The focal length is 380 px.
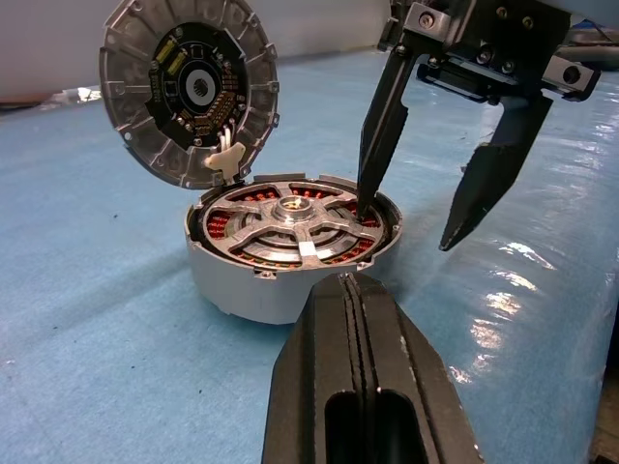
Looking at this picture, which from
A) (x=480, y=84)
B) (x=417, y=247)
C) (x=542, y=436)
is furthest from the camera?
(x=417, y=247)

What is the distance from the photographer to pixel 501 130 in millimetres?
163

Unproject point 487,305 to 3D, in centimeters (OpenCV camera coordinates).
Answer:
(8.1, 3.3, 17.2)

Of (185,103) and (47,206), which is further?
(47,206)

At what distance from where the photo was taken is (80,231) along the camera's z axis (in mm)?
229

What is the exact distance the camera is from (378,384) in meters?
0.061

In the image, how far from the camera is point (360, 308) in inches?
3.05

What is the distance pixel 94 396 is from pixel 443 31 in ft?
0.617

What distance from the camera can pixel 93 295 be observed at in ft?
0.602

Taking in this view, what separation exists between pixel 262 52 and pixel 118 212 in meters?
0.140

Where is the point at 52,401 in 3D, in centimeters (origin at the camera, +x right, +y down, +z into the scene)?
(-9.4, 6.2, 13.8)

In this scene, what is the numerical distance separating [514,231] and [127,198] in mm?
249

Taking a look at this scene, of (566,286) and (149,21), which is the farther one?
(566,286)

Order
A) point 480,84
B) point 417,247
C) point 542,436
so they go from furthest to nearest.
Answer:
1. point 417,247
2. point 480,84
3. point 542,436

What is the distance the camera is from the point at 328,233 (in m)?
0.160

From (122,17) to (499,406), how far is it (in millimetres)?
190

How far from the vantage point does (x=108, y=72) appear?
0.442ft

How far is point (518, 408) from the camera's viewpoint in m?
0.131

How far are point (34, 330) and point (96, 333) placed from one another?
31 mm

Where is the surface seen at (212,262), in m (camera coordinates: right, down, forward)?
(-0.036, 0.011, 0.143)

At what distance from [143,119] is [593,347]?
0.203 metres

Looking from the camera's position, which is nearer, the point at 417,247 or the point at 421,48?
the point at 421,48

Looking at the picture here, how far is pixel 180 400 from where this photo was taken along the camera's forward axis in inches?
5.29
